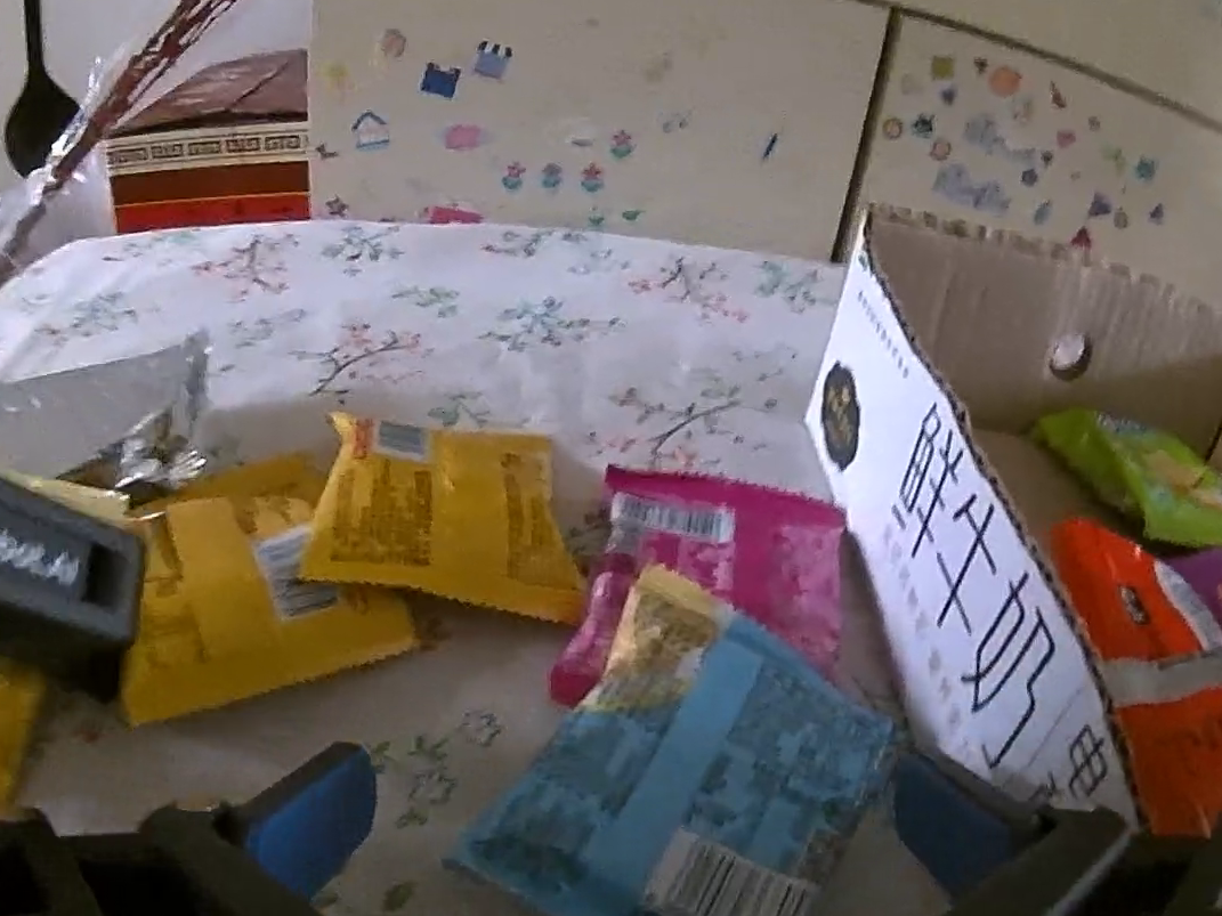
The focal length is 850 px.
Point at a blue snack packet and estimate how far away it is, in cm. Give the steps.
Location: (686, 819)
Edges: (564, 720), (834, 866)
Size in the image = √((834 - 564)² + (866 - 720)²) = 307 px
Actual size ≈ 5.9 cm
Depth = focal length · actual size / size in the image = 850 · 5.9 / 307 = 16.3 cm
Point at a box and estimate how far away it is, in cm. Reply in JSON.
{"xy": [964, 334], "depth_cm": 27.1}
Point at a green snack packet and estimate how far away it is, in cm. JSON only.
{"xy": [1135, 469], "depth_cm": 24.5}
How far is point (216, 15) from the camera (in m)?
0.609
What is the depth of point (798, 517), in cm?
23.8
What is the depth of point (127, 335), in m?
0.295
